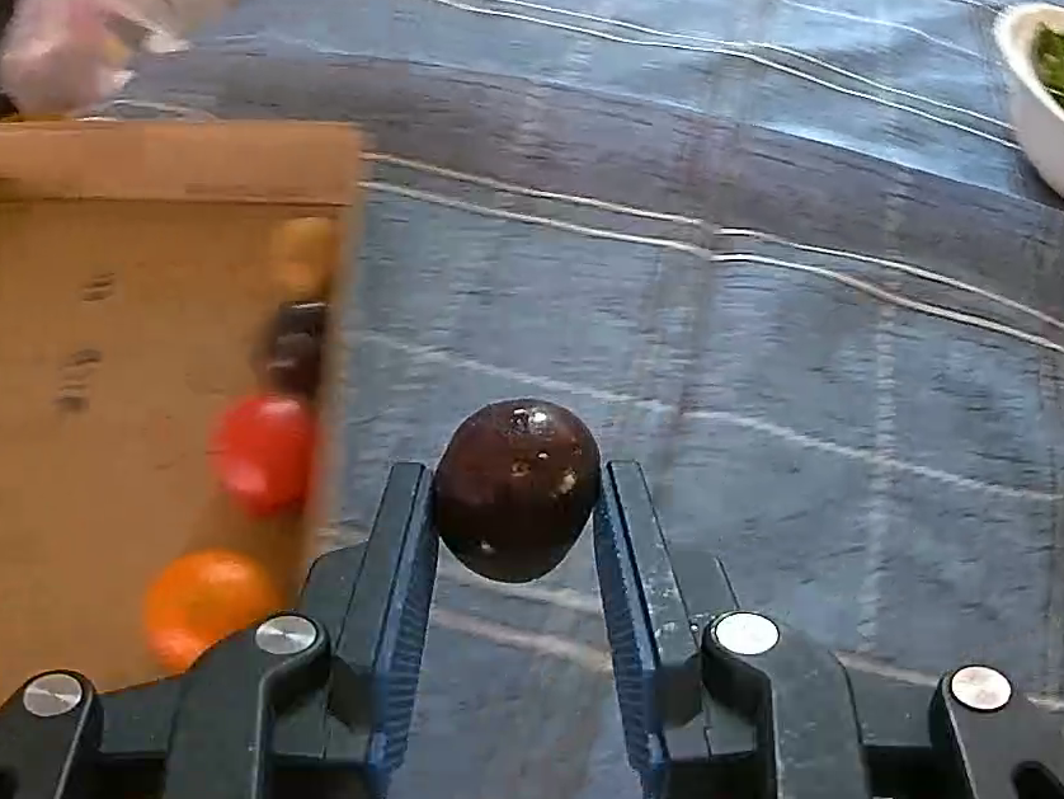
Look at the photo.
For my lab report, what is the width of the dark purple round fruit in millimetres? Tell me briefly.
Best guess: 24 mm.
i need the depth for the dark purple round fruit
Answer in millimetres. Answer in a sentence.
The camera is 110 mm from the dark purple round fruit.
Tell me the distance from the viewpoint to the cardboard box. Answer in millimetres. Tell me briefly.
Somewhere near 271 mm.
